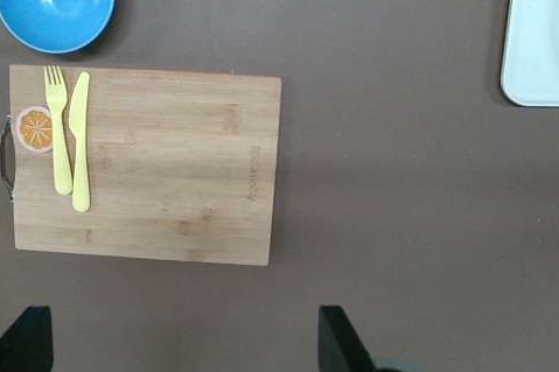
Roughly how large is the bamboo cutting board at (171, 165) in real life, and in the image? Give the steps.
Physical size ≈ 31.9 cm
Edge pixels: (15, 156), (276, 172)
Size in the image = √((276 − 15)² + (172 − 156)²) = 261 px
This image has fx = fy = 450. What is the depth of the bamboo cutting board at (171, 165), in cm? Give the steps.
Depth = focal length × physical size ÷ size in the image = 450 × 31.9 ÷ 261 = 55.0 cm
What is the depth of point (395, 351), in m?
0.59
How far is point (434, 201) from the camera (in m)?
0.56
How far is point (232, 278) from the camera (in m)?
0.58
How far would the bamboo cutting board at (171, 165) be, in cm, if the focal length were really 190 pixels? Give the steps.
Depth = focal length × physical size ÷ size in the image = 190 × 31.9 ÷ 261 = 23.2 cm
